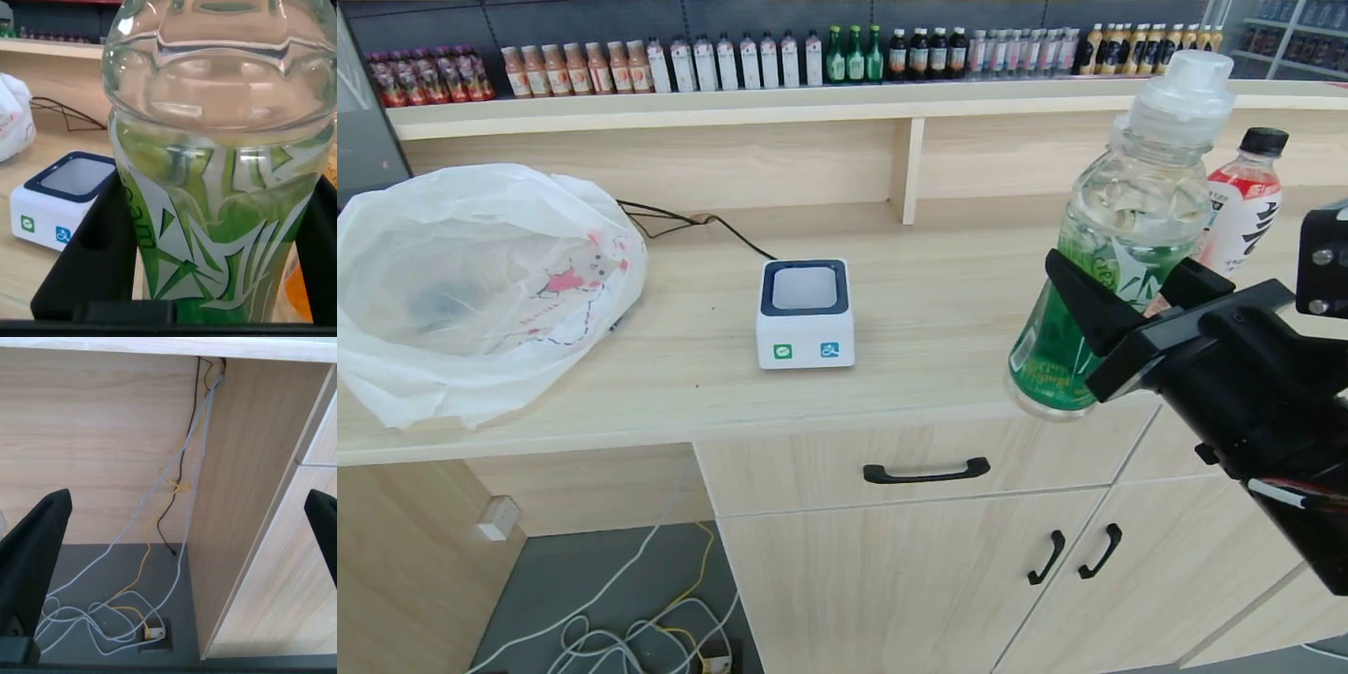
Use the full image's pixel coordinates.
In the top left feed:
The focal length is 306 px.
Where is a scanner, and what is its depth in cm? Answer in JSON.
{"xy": [67, 200], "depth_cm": 30.9}
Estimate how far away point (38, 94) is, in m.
0.779
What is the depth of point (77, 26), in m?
2.088
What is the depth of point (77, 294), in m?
0.067
